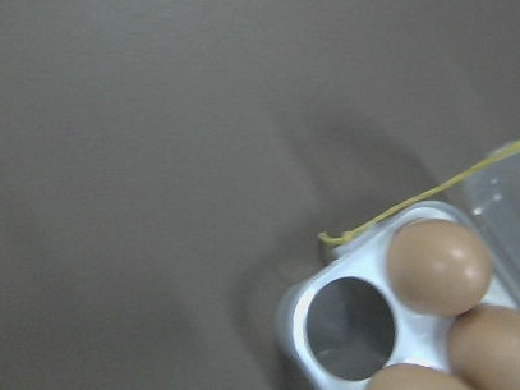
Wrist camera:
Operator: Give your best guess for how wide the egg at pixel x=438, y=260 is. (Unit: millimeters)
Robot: approx. 43 mm
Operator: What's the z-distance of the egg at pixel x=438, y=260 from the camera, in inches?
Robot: approx. 9 in
